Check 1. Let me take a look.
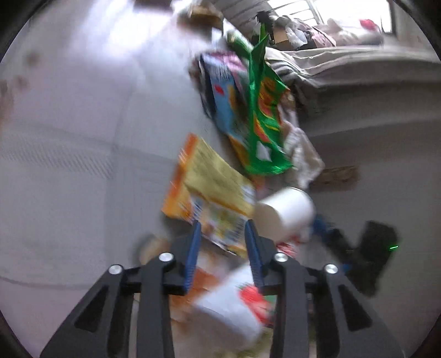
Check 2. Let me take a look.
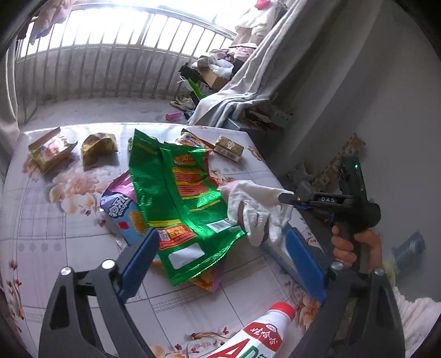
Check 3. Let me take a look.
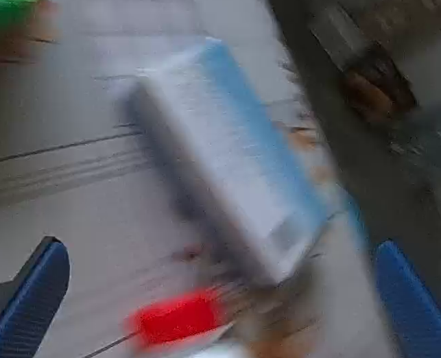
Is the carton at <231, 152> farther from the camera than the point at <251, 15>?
No.

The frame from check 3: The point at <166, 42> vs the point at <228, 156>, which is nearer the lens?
The point at <228, 156>.

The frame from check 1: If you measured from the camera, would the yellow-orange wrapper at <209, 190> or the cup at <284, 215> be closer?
The yellow-orange wrapper.

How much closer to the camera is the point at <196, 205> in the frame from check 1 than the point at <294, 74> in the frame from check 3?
212 mm.

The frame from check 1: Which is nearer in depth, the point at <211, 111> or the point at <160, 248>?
The point at <160, 248>.

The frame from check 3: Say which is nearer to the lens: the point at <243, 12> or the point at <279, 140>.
The point at <279, 140>.

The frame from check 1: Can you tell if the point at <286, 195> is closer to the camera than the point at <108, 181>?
No.

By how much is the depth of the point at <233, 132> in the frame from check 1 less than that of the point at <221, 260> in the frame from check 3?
60 mm.

